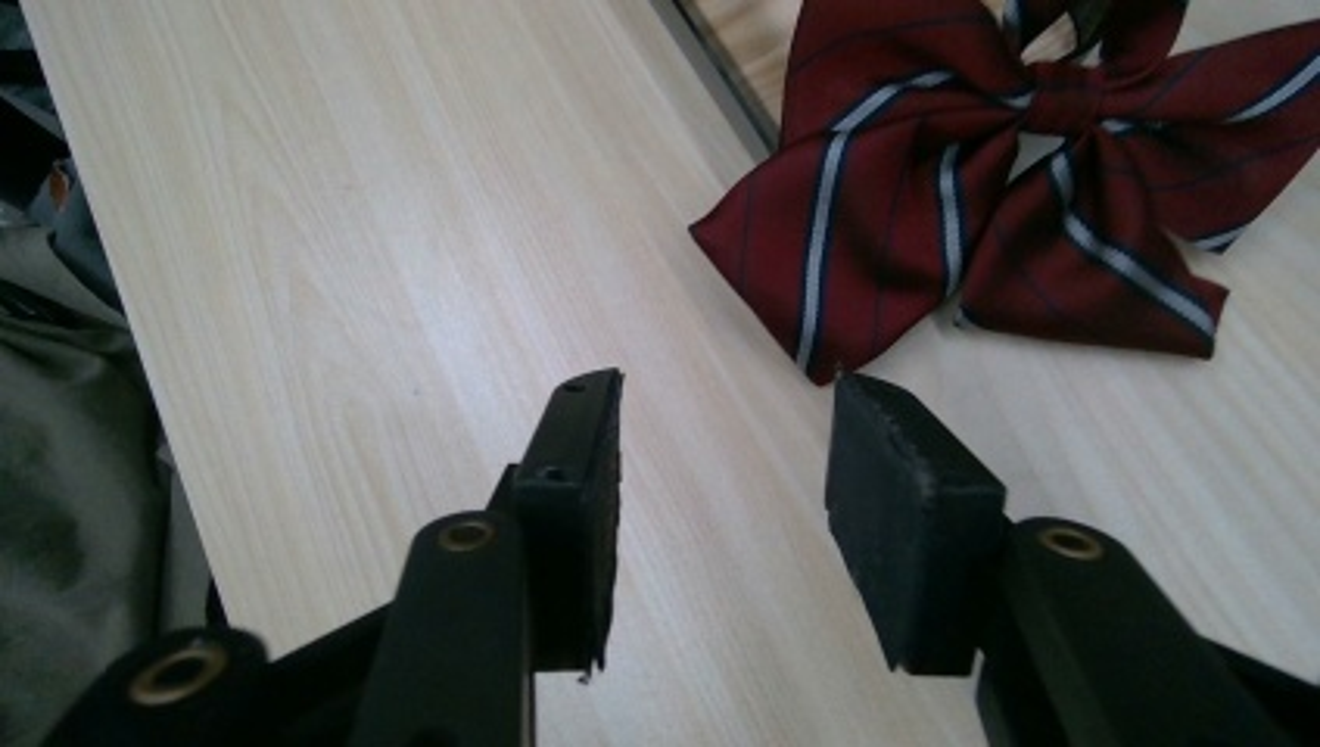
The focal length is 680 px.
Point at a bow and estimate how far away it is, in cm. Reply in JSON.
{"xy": [882, 222], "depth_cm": 18.0}
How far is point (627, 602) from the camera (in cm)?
20.6
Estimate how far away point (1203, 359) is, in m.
0.187
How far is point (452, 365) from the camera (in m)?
0.228
